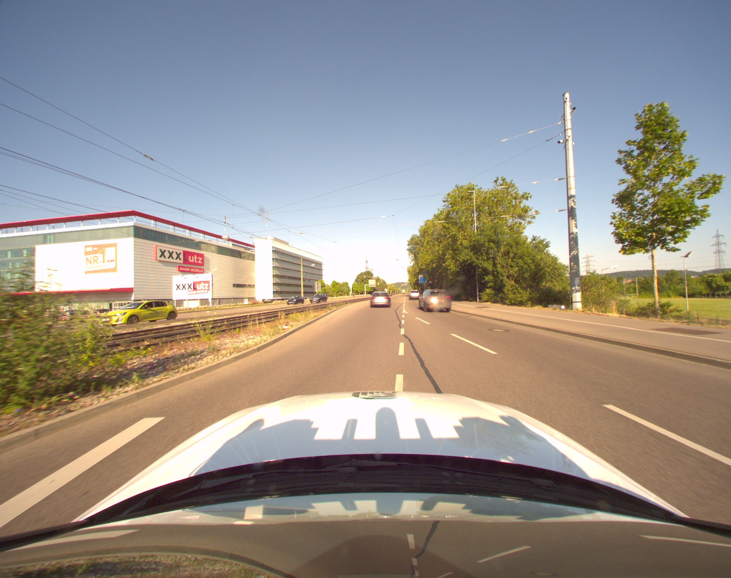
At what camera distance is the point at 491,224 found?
30.5 meters

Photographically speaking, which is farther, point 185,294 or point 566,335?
point 185,294

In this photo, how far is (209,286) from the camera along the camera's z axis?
46.8 metres

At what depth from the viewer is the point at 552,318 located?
12.3 meters

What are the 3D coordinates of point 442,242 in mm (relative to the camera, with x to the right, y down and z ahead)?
(8815, -5431, 33803)

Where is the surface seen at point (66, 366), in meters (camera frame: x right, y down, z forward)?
(-4.07, 1.04, 3.67)

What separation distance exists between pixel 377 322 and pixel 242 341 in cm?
640

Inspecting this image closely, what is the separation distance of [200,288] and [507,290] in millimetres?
47607

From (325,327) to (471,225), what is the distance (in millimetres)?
25440

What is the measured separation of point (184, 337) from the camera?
11885mm

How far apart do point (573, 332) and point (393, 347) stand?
249 inches

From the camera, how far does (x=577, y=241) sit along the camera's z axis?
50.0ft

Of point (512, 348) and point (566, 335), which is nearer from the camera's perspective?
point (512, 348)

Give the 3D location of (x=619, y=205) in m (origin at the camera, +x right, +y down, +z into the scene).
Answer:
(11.57, -3.76, 12.72)

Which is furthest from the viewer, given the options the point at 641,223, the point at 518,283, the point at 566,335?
the point at 518,283

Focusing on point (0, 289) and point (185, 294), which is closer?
point (0, 289)

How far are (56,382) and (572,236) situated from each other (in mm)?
19867

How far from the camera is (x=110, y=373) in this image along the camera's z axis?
13.8 ft

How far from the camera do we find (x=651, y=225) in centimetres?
1170

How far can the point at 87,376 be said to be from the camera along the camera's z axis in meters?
3.96

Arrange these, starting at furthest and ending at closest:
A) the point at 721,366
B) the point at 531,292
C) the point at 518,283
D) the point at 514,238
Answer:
the point at 514,238
the point at 518,283
the point at 531,292
the point at 721,366

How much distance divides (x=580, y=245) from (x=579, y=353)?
465 inches

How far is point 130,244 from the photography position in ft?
248
